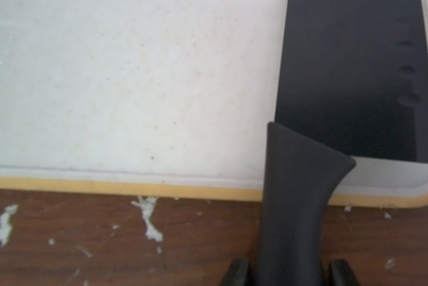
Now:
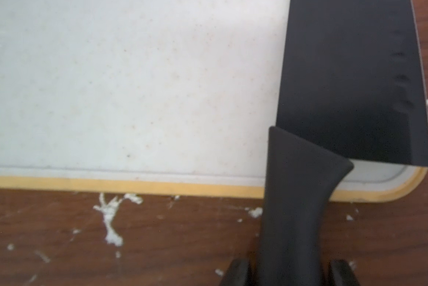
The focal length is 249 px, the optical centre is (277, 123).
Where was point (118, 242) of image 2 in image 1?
[158, 238]
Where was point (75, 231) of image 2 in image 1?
[114, 226]
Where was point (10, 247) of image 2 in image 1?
[51, 241]
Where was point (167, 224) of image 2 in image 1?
[206, 220]
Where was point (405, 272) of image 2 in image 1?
out of view
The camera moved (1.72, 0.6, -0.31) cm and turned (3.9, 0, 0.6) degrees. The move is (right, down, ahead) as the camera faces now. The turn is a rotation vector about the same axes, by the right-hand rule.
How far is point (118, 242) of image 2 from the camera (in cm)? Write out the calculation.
In image 1: (158, 238)
Lens distortion: small, but non-square pixels can throw off triangulation
Estimated depth ~ 10.3 cm
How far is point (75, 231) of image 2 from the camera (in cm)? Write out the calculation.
In image 1: (114, 226)
Lens distortion: small, but non-square pixels can throw off triangulation
Estimated depth ~ 10.4 cm
